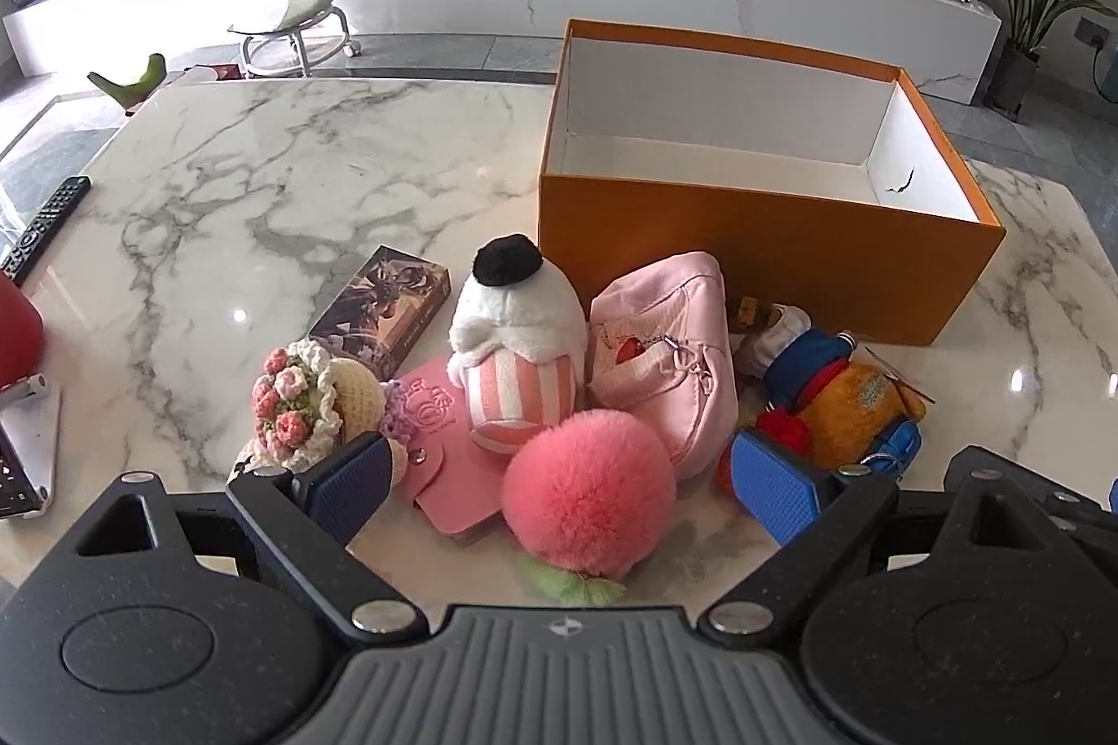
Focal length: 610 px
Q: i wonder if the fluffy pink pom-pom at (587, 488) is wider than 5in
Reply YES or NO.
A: NO
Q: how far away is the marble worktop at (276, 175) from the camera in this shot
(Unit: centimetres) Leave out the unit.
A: 49.8
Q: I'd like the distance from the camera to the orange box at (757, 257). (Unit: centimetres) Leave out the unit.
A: 34.2
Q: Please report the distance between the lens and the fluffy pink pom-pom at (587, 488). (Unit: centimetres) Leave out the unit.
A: 24.7
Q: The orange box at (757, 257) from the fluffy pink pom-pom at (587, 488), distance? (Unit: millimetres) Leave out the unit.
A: 174
